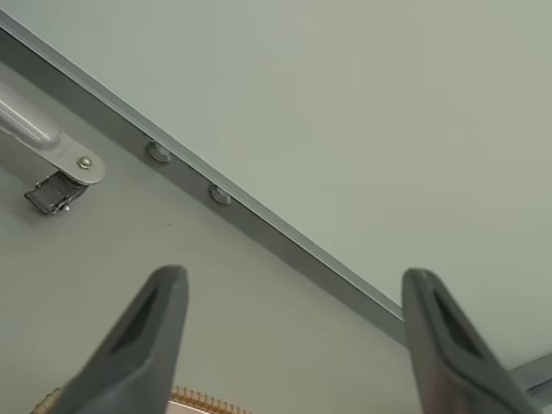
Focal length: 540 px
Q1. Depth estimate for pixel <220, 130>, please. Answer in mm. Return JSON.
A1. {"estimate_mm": 664}

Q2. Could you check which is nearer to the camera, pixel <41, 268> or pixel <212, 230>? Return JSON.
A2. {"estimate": "pixel <41, 268>"}

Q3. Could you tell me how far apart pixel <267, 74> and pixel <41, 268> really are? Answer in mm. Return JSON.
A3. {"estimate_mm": 320}

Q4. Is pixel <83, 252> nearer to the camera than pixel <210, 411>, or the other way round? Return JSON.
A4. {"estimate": "pixel <210, 411>"}

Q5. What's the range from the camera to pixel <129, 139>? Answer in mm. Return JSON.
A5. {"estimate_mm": 752}

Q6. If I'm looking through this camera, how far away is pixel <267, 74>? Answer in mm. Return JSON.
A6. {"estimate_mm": 608}

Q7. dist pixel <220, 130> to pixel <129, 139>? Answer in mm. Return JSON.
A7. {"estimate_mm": 160}

